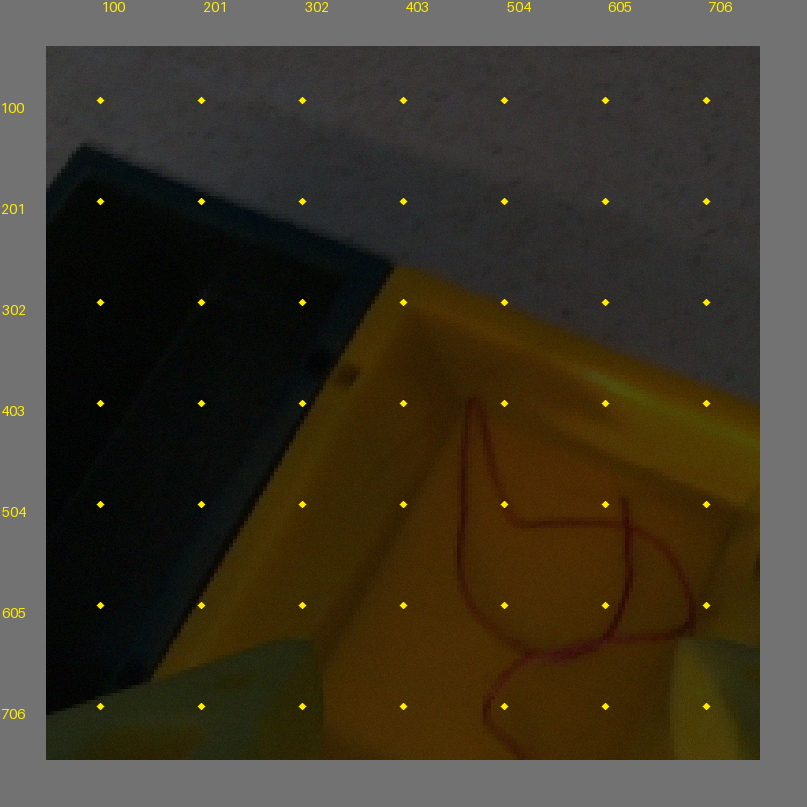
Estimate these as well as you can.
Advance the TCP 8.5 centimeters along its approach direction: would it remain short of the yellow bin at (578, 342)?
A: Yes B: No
A
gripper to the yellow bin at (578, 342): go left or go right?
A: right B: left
A
